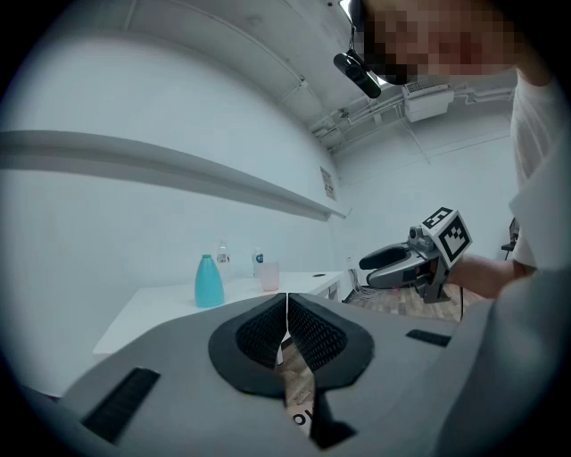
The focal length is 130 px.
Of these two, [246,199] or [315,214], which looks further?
[315,214]

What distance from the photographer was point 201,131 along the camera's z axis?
710 mm

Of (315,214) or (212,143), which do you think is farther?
(315,214)

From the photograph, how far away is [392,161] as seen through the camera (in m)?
2.004

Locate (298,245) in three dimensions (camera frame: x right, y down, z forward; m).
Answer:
(0.133, 0.193, 1.476)

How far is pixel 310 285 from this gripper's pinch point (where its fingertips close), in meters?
0.401

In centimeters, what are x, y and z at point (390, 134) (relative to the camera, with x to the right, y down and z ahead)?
(211.8, -192.4, 200.4)

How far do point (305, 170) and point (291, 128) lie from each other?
727mm

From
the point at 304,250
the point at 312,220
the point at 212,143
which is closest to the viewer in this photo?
the point at 212,143

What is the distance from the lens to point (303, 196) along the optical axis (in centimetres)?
148.0

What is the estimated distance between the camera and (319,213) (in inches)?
79.65

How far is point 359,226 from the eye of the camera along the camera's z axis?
2.318 m

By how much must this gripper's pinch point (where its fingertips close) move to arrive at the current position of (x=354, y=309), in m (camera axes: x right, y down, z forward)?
(0.034, -0.004, -0.040)

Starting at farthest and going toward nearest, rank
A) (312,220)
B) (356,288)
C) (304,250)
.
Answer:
(356,288), (312,220), (304,250)

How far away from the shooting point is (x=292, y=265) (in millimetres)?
1335

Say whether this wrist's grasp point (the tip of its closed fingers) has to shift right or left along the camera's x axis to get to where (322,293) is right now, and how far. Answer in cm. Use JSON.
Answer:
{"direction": "right", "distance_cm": 13.8}

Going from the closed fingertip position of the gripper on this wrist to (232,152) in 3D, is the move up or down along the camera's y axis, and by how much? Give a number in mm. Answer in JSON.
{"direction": "up", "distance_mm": 620}

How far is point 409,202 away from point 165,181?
121.02 inches

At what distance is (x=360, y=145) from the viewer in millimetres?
2417

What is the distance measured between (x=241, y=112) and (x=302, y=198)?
1116 millimetres

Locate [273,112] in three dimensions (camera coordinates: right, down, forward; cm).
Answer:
(-16.9, -151.8, 144.4)

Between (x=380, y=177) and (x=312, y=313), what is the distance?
2894 mm

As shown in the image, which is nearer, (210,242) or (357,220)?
(210,242)

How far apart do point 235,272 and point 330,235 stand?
5.478 feet

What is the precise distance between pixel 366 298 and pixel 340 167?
102.73 inches

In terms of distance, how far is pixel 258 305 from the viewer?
85mm

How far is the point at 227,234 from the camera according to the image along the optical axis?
0.905 m
